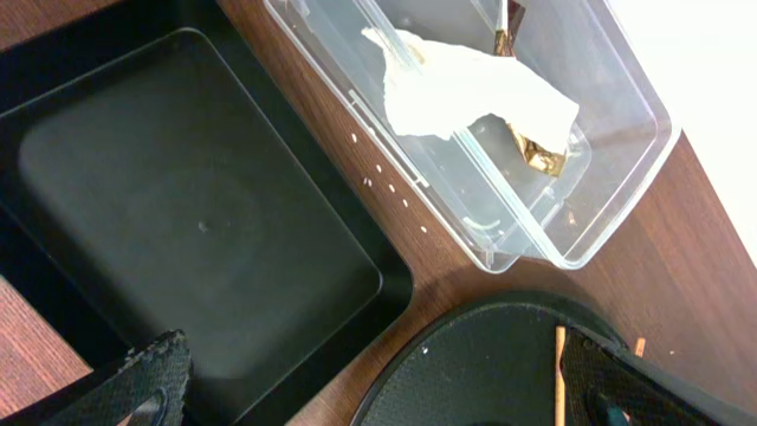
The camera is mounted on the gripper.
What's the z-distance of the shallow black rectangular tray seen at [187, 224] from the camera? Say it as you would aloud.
twenty-seven centimetres
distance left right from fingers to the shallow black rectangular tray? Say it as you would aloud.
left: fourteen centimetres
